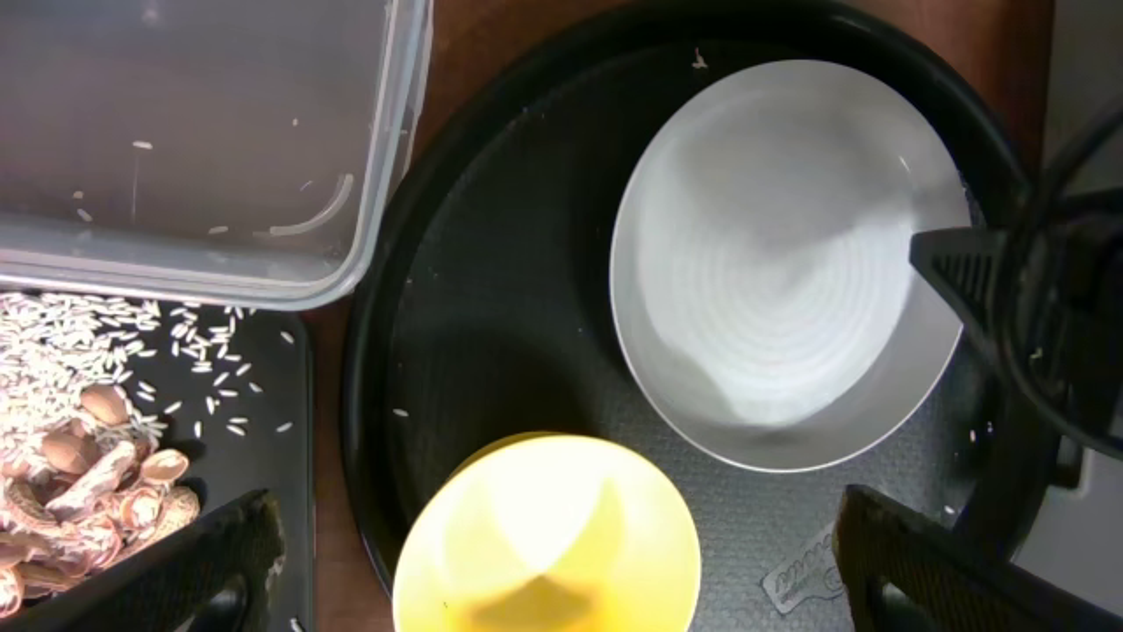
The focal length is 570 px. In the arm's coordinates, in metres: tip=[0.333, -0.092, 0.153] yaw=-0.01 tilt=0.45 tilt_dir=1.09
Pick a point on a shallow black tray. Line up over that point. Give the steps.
Shallow black tray: pixel (485, 351)
Where the gripper would land: (482, 372)
Offset right in the picture ≈ 0.001 m
Offset up in the picture ≈ 0.009 m
Picture right, in the arm's axes = (cos(yaw), sin(yaw)) = (cos(-0.01), sin(-0.01)) = (1.000, -0.010)
Picture up, in the arm's axes = (-sin(yaw), cos(yaw)) = (0.010, 1.000)
Move = offset right * picture right + offset up * picture up = 0.001 * (1.000, -0.010) + 0.009 * (0.010, 1.000) = (0.001, 0.009) m
Goal = tip + move = (0.333, -0.092) + (0.001, 0.009) = (0.334, -0.083) m
Distance to move = sqrt(0.001^2 + 0.009^2) = 0.009 m
Lined up before moving (within 0.02 m)? 0.009 < 0.02, so yes
